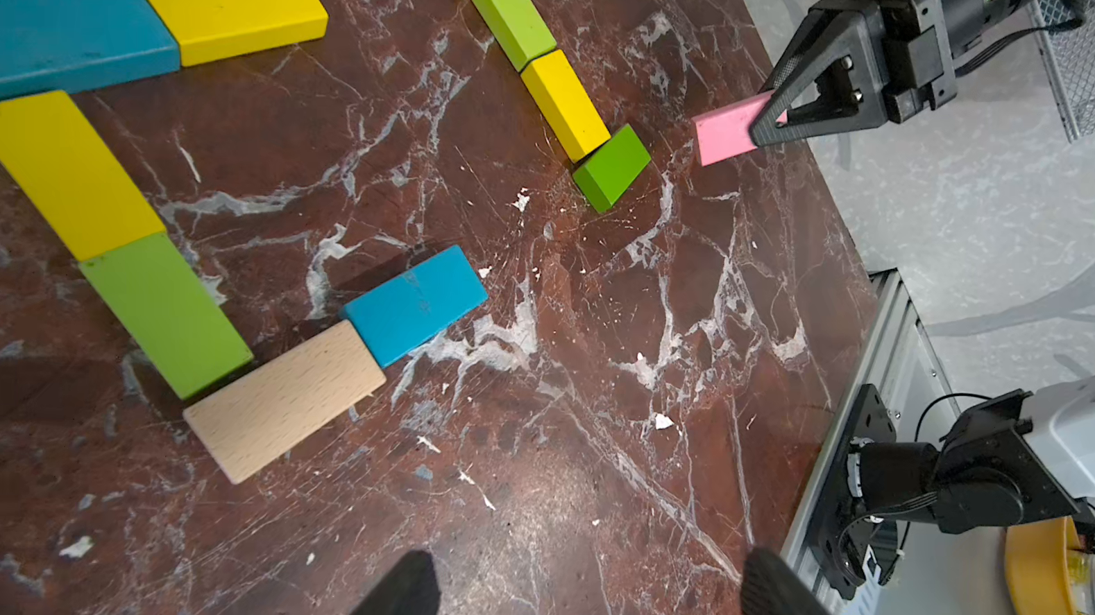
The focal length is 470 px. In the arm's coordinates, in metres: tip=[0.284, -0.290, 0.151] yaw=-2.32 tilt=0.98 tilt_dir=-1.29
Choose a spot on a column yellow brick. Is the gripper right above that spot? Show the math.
Column yellow brick: pixel (64, 172)
Where the gripper would land: (393, 521)
Gap right in the image ≈ -0.120 m
Gap up in the image ≈ 0.104 m
Image right, in the arm's axes = (cos(yaw), sin(yaw)) = (cos(-2.32), sin(-2.32)) = (-0.681, -0.732)
Image up, in the arm's axes = (-sin(yaw), cos(yaw)) = (0.732, -0.681)
Move = gap right × image right + gap up × image up = -0.120 × (-0.681, -0.732) + 0.104 × (0.732, -0.681) = (0.158, 0.017) m
Goal = tip + move = (0.284, -0.290) + (0.158, 0.017) = (0.442, -0.273) m
Distance to move = √(0.158² + 0.017²) = 0.159 m
Lined up (within 0.02 m)? 0.159 ≥ 0.02, so no
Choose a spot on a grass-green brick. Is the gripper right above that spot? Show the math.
Grass-green brick: pixel (164, 316)
Where the gripper would land: (393, 521)
Gap right in the image ≈ -0.087 m
Gap up in the image ≈ 0.065 m
Image right, in the arm's axes = (cos(yaw), sin(yaw)) = (cos(-2.32), sin(-2.32)) = (-0.681, -0.732)
Image up, in the arm's axes = (-sin(yaw), cos(yaw)) = (0.732, -0.681)
Move = gap right × image right + gap up × image up = -0.087 × (-0.681, -0.732) + 0.065 × (0.732, -0.681) = (0.107, 0.019) m
Goal = tip + move = (0.284, -0.290) + (0.107, 0.019) = (0.391, -0.271) m
Distance to move = √(0.107² + 0.019²) = 0.109 m
Lined up (within 0.02 m)? 0.109 ≥ 0.02, so no
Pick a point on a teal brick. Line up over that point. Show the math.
Teal brick: pixel (48, 35)
Where the gripper would land: (393, 521)
Gap right in the image ≈ -0.133 m
Gap up in the image ≈ 0.146 m
Image right, in the arm's axes = (cos(yaw), sin(yaw)) = (cos(-2.32), sin(-2.32)) = (-0.681, -0.732)
Image up, in the arm's axes = (-sin(yaw), cos(yaw)) = (0.732, -0.681)
Move = gap right × image right + gap up × image up = -0.133 × (-0.681, -0.732) + 0.146 × (0.732, -0.681) = (0.197, -0.002) m
Goal = tip + move = (0.284, -0.290) + (0.197, -0.002) = (0.481, -0.292) m
Distance to move = √(0.197² + (-0.002)²) = 0.197 m
Lined up already (within 0.02 m)? 0.197 ≥ 0.02, so no
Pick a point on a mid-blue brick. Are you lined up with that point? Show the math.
Mid-blue brick: pixel (414, 302)
Where the gripper would land: (393, 521)
Gap right in the image ≈ -0.006 m, ignoring height (the point only appears right of the landing spot because of the viewpoint)
Gap up in the image ≈ 0.086 m
Image right, in the arm's axes = (cos(yaw), sin(yaw)) = (cos(-2.32), sin(-2.32)) = (-0.681, -0.732)
Image up, in the arm's axes = (-sin(yaw), cos(yaw)) = (0.732, -0.681)
Move = gap right × image right + gap up × image up = -0.006 × (-0.681, -0.732) + 0.086 × (0.732, -0.681) = (0.067, -0.054) m
Goal = tip + move = (0.284, -0.290) + (0.067, -0.054) = (0.351, -0.344) m
Distance to move = √(0.067² + (-0.054)²) = 0.086 m
Lined up (within 0.02 m)? 0.086 ≥ 0.02, so no
